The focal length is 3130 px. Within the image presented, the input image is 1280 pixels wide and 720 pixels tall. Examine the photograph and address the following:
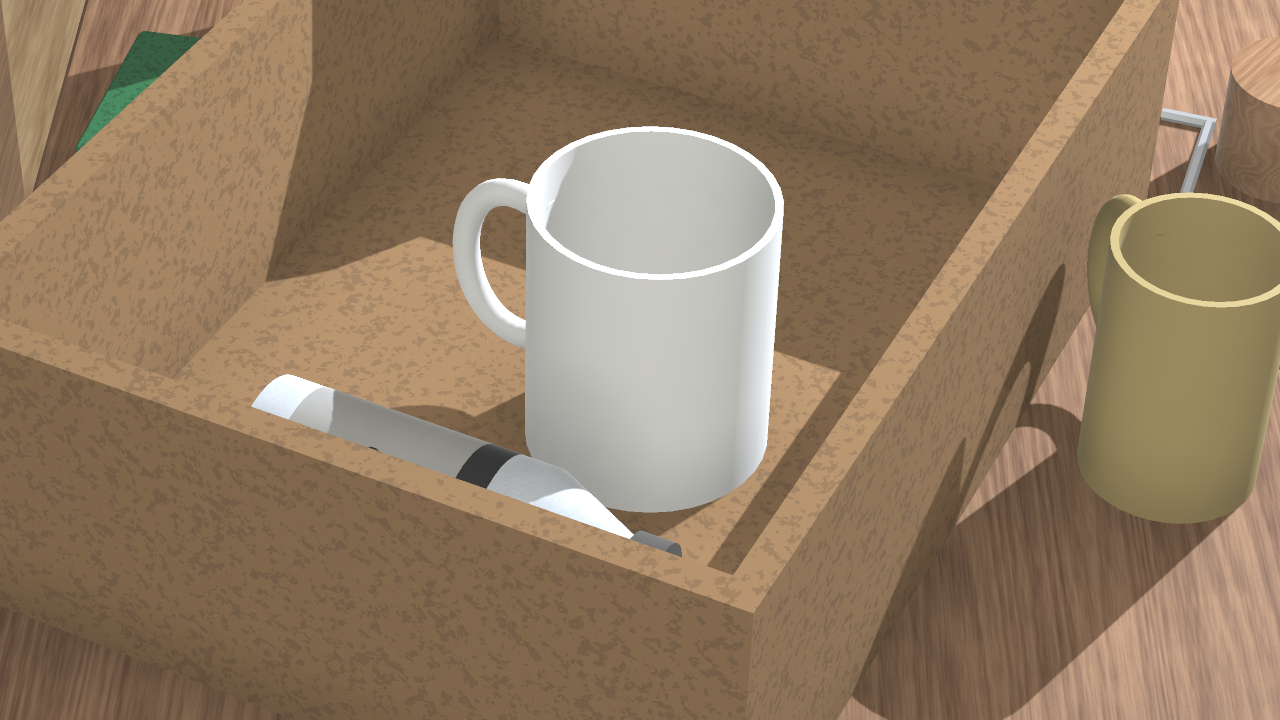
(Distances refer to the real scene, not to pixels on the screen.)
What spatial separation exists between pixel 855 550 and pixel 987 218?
13.5 cm

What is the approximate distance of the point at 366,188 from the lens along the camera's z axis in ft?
4.138

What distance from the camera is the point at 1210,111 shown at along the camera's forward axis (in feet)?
4.350

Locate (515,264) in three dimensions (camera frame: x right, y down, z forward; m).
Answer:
(-0.049, -0.037, 1.225)

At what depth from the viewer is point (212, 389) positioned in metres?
1.162

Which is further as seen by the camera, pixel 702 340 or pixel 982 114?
pixel 982 114

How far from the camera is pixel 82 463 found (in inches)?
39.71

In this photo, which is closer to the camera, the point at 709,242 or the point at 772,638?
the point at 772,638

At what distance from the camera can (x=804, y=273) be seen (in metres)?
1.226

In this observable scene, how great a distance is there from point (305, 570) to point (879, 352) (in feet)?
0.948

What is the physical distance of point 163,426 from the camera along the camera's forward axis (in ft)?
3.215

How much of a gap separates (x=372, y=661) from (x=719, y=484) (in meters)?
0.172

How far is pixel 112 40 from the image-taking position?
4.409 ft

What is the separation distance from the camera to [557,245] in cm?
106.2

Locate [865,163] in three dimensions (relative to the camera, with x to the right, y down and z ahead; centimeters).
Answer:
(9.2, -8.1, 128.5)

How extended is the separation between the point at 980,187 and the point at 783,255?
9.5 cm

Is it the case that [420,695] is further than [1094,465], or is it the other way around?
[1094,465]
